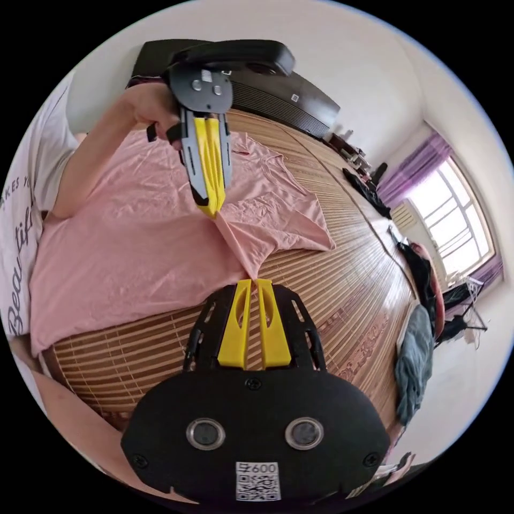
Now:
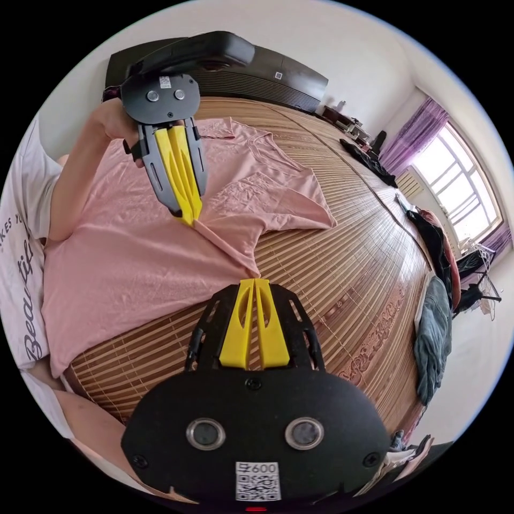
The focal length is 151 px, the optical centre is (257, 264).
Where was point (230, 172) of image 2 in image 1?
[244, 188]
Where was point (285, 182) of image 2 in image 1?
[293, 204]
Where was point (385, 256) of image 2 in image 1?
[373, 283]
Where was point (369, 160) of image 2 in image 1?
[367, 191]
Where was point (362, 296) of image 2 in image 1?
[350, 317]
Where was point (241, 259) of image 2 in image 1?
[247, 269]
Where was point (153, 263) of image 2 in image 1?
[161, 260]
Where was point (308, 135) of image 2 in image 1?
[315, 161]
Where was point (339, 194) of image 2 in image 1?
[337, 221]
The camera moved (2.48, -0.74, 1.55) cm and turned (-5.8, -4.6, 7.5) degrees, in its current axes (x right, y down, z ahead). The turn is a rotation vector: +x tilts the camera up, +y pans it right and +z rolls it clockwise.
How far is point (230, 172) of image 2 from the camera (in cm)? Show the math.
Same point in image 1: (244, 188)
Lens distortion: too large to triangulate
Estimated depth: about 28.6 cm
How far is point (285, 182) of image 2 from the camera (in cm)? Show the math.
Same point in image 1: (293, 204)
Lens distortion: too large to triangulate
Estimated depth: about 31.3 cm
